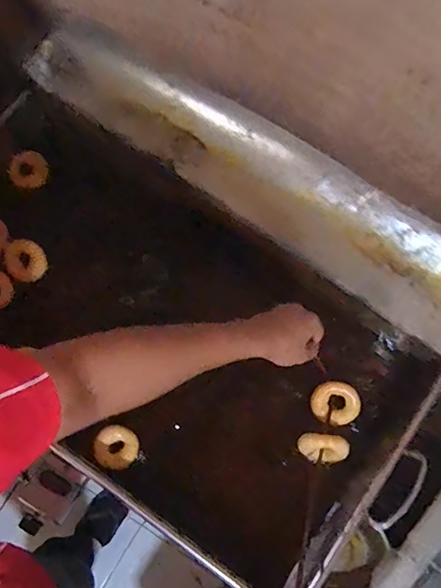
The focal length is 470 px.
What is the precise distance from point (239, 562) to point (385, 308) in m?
0.47

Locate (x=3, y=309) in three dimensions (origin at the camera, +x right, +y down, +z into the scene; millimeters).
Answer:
(-388, 28, 813)

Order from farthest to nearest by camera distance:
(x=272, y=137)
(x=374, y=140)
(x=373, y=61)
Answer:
(x=272, y=137) > (x=374, y=140) > (x=373, y=61)

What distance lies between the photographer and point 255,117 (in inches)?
30.35

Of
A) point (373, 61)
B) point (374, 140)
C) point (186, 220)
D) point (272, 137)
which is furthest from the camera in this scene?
point (186, 220)

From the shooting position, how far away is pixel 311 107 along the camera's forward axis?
0.73 meters

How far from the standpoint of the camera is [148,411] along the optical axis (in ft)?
2.50

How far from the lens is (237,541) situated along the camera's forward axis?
73.3cm

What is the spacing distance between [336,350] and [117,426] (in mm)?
403

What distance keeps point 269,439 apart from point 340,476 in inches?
4.96

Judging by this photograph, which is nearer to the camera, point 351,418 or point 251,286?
point 351,418

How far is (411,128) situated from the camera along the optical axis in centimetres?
65.9

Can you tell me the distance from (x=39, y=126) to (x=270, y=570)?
32.60 inches

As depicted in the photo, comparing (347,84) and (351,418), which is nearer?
(347,84)

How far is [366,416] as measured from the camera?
803 millimetres

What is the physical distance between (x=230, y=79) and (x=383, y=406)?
561 millimetres

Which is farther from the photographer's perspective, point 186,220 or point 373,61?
point 186,220

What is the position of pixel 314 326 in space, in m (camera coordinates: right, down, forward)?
(0.127, 0.049, 0.663)

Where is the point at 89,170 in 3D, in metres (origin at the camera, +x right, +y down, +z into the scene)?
(-0.242, -0.220, 0.885)

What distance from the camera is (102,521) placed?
51.38 inches

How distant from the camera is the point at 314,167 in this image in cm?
78.3

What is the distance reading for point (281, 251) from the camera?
0.85m

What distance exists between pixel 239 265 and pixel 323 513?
0.45 metres
